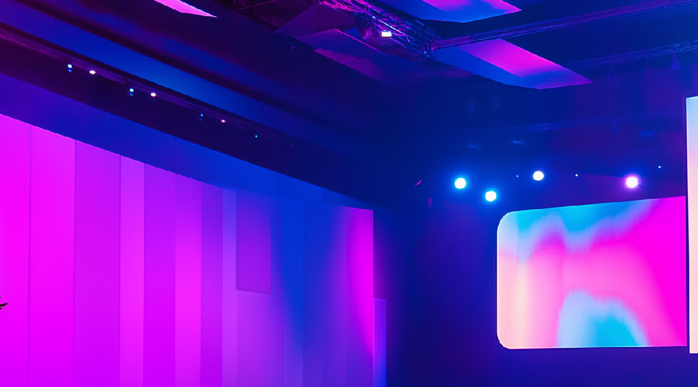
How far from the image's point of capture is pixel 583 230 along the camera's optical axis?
1840cm

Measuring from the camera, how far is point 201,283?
15462 millimetres

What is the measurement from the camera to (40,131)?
13.0m

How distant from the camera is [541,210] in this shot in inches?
743

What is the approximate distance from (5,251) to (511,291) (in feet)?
32.0

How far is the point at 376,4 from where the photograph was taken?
13.3m

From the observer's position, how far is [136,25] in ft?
39.1

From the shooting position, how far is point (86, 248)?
13.6 m

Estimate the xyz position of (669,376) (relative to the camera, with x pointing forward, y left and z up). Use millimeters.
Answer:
(17058, -5230, -3008)

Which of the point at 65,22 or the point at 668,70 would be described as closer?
the point at 65,22

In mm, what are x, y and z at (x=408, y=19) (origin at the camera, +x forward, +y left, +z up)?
(13911, -783, 2330)

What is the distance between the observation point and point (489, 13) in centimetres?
1341

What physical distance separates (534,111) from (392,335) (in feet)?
16.3

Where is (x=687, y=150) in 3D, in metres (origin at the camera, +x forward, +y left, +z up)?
(15.20, -4.86, 0.62)

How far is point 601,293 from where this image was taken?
18.0 metres

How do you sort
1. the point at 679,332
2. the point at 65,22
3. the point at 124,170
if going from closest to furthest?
the point at 65,22 < the point at 124,170 < the point at 679,332

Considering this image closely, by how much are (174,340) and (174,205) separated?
200 centimetres

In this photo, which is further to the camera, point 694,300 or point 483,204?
point 483,204

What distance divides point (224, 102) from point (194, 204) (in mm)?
2205

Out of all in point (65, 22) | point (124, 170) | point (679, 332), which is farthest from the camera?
point (679, 332)

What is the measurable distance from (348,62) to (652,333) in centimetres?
693

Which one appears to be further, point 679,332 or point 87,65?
point 679,332

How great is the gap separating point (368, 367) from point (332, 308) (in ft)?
4.66
